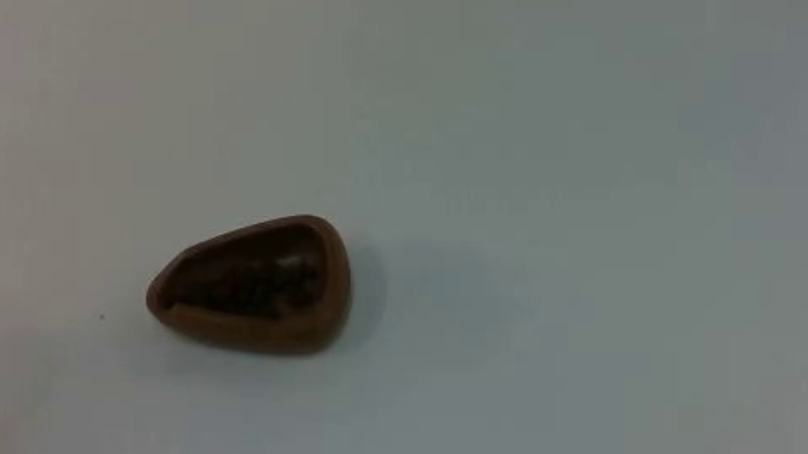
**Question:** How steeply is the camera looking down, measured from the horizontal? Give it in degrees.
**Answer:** 46

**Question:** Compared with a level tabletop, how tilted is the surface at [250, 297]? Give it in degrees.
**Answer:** 19

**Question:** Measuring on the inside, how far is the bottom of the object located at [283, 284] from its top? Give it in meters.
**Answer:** 0.021

